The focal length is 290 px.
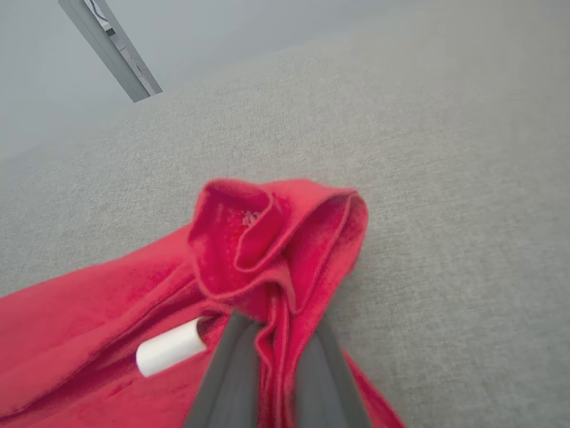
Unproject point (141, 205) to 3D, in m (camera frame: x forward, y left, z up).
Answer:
(0.193, 0.096, 0.005)

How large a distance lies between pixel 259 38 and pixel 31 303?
57.7 cm

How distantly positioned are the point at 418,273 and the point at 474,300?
2.1cm

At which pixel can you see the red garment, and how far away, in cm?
(72,357), 11.3 cm

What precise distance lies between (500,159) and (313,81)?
147 mm

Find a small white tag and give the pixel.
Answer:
[170, 348]

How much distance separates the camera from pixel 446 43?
0.734 feet

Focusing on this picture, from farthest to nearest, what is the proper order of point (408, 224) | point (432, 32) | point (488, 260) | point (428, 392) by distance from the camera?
point (432, 32) > point (408, 224) > point (488, 260) > point (428, 392)

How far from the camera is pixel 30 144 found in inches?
27.65

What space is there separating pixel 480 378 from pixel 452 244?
51 millimetres

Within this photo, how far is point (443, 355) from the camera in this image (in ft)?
0.32

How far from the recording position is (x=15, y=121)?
657 millimetres

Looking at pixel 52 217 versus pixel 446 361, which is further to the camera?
pixel 52 217

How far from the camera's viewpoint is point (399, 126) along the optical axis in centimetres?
17.7

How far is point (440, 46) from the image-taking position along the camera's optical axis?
223 mm

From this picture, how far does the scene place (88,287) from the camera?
0.437 feet

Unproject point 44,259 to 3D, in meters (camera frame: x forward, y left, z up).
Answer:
(0.188, 0.163, -0.030)

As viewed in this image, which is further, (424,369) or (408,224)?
(408,224)

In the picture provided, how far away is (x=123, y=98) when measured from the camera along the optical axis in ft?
2.08
